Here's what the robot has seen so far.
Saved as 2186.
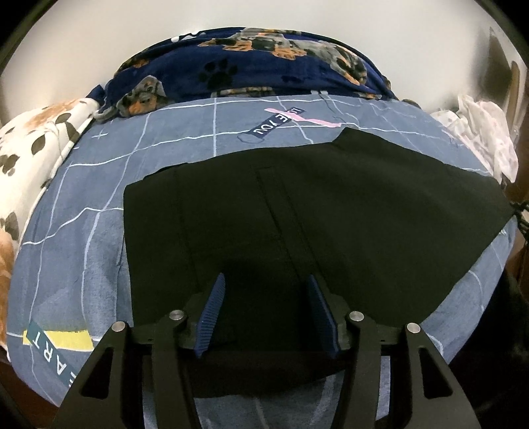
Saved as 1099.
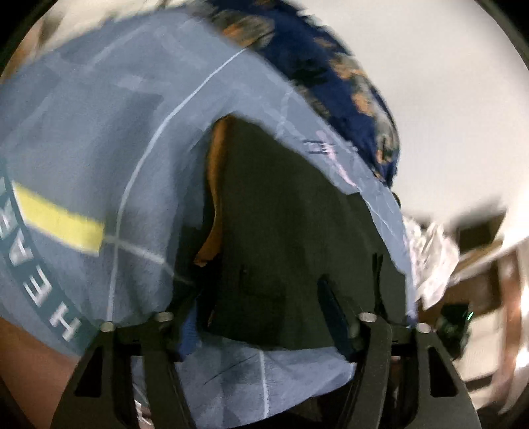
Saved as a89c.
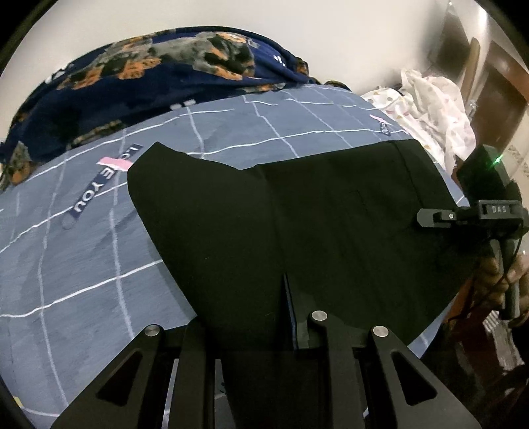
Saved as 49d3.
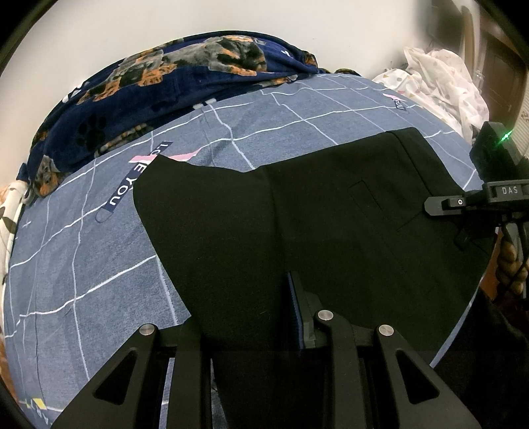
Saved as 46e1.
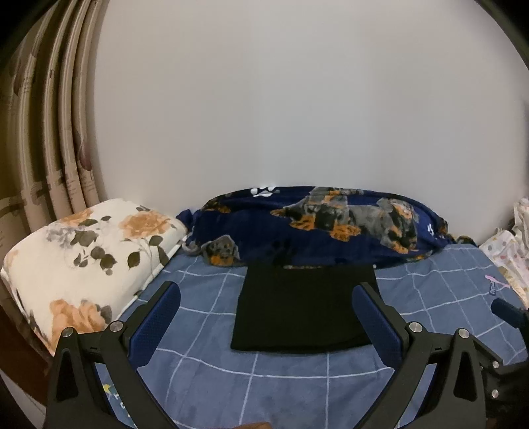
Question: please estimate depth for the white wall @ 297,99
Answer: approximately 51 centimeters

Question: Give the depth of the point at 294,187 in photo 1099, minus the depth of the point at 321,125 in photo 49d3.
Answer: -11 centimeters

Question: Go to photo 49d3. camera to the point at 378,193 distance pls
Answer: approximately 17 centimeters

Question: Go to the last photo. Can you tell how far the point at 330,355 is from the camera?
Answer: approximately 28 centimeters

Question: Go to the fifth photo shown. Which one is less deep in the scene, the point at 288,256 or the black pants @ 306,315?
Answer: the black pants @ 306,315

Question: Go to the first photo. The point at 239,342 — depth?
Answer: approximately 9 centimeters

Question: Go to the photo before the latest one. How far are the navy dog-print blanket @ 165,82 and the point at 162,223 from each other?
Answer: approximately 31 centimeters

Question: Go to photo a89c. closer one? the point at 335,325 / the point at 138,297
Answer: the point at 335,325

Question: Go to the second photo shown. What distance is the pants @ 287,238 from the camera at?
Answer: approximately 15 centimeters

